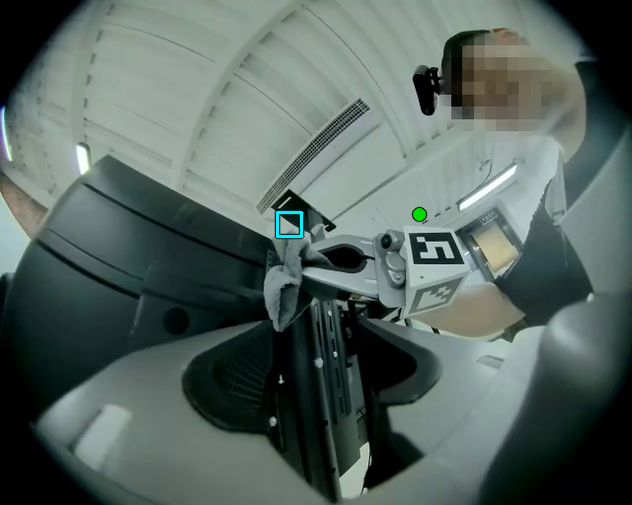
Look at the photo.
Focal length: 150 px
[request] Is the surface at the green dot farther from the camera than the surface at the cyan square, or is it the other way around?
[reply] surface at the green dot
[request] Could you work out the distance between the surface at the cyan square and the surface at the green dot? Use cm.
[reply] 217.5
